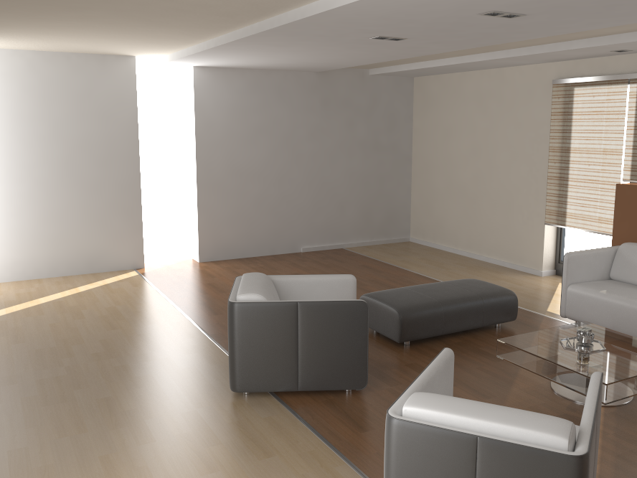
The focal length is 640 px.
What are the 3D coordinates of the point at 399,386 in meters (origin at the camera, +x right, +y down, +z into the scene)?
(0.56, 1.02, 4.40)

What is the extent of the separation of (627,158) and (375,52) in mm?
2805

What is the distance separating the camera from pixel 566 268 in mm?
5669

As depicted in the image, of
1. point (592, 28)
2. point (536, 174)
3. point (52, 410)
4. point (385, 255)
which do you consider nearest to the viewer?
point (52, 410)

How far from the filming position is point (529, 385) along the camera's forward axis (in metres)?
4.41

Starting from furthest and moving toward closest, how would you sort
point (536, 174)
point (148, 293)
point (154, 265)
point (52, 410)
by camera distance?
1. point (154, 265)
2. point (536, 174)
3. point (148, 293)
4. point (52, 410)

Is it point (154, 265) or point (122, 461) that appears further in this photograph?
point (154, 265)

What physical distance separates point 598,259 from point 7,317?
5.52 m

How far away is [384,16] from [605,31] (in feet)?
7.75

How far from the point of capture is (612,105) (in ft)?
21.4

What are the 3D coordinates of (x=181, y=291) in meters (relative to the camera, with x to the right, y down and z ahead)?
(-1.48, 0.57, 6.93)

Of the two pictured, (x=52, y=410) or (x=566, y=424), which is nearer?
(x=566, y=424)

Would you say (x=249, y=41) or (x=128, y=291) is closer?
(x=249, y=41)

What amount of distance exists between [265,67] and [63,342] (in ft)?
14.4

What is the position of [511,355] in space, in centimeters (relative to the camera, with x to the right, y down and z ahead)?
(132, 80, 435)

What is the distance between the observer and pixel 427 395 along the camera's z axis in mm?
2558

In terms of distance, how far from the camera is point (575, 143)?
22.9 feet

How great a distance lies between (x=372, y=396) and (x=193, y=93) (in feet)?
16.9

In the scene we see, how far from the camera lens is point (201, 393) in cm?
430

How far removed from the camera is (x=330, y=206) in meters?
9.20

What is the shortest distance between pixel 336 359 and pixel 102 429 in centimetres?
147

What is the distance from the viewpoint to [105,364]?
4.83 m

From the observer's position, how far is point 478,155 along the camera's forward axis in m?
8.43
